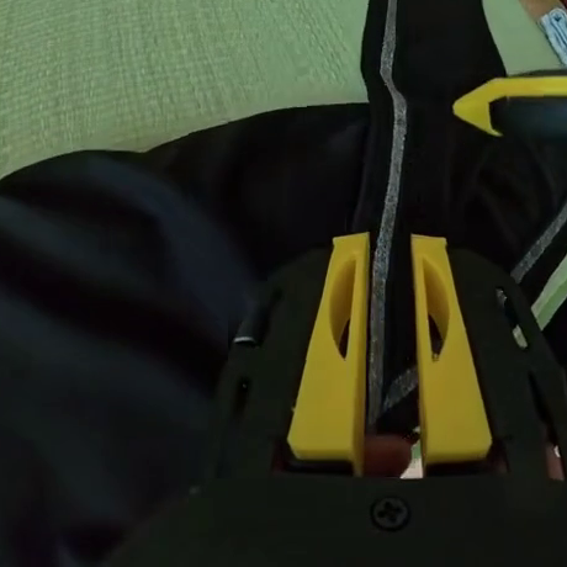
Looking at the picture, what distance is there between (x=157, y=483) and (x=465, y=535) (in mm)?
195

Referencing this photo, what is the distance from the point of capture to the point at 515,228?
0.299 meters

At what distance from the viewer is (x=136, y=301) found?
19.6 cm

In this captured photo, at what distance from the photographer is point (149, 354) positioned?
195 mm

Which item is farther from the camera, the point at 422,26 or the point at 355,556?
the point at 422,26

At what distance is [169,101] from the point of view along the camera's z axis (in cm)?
24.3

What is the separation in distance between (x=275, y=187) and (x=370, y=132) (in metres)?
0.102

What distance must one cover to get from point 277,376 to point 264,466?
2.2cm

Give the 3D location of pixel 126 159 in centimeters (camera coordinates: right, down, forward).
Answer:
(-9.6, -6.8, 19.2)

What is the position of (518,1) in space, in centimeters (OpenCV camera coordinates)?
(47.5, -63.9, 48.3)

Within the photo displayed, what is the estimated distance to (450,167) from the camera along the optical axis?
0.283 metres

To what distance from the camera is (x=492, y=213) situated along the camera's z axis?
291 millimetres

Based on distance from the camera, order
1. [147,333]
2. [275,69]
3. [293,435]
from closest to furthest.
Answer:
[293,435], [147,333], [275,69]

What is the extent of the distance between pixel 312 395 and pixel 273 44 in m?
0.313

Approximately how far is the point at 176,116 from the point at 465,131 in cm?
27.9

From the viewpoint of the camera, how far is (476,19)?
382 mm

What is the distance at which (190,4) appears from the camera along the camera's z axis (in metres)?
0.258

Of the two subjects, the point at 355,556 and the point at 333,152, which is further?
the point at 333,152

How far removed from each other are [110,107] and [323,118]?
16.4cm

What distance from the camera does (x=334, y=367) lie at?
0.080 metres

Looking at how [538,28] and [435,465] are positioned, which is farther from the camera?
[538,28]

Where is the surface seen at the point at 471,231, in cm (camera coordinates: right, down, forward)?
(16.7, -4.7, 27.7)

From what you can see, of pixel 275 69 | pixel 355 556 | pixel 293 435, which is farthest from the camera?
pixel 275 69
